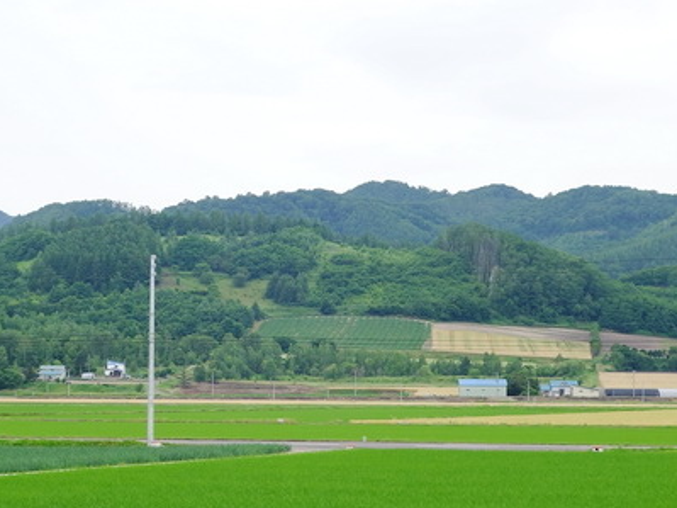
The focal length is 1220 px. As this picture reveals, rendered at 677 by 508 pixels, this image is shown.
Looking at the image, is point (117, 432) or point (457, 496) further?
point (117, 432)

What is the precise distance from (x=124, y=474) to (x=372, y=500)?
1132 centimetres

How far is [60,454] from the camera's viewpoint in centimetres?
4479

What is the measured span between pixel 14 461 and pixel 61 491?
489 inches

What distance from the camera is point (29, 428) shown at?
6740 cm

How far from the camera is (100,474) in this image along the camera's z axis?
3510 centimetres

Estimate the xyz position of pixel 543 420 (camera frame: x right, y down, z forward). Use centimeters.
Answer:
(1342, 1092, 8021)

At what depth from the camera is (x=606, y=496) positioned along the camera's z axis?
89.6ft

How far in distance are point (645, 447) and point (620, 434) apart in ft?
41.8

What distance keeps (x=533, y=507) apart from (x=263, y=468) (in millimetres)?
14420

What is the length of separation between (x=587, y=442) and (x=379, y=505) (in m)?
34.5

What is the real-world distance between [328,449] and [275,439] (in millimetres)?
10590

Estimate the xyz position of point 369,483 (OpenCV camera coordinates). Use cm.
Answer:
(79, 590, 3116)

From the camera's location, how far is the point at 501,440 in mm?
58081

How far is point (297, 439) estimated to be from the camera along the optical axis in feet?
199

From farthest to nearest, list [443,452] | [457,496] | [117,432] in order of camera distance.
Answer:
[117,432]
[443,452]
[457,496]

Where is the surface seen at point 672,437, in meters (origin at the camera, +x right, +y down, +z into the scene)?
(17.15, 9.46, 63.32)

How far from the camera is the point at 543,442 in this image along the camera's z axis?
56.4 meters

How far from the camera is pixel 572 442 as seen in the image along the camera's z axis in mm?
56876

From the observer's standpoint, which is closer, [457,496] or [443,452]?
[457,496]

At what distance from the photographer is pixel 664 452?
49382 mm

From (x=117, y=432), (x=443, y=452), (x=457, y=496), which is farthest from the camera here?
(x=117, y=432)
